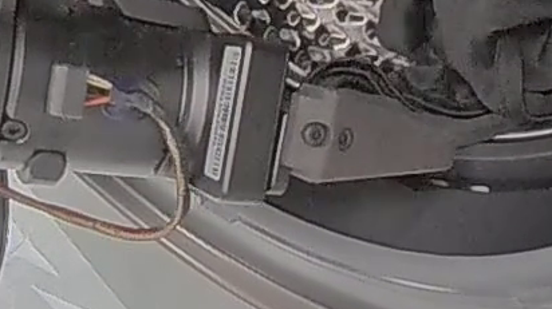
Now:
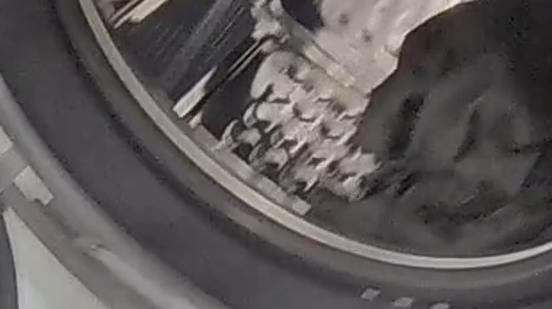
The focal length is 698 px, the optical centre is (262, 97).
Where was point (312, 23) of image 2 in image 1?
out of view
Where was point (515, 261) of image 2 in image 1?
out of view
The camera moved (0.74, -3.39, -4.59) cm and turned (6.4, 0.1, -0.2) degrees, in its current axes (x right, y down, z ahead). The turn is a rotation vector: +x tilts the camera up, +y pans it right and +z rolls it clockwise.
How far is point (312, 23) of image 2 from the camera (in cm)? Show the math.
Same point in image 1: out of view, so can't triangulate
Depth ≈ 61.6 cm
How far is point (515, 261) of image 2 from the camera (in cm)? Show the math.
Same point in image 1: out of view, so can't triangulate
Depth ≈ 31.6 cm
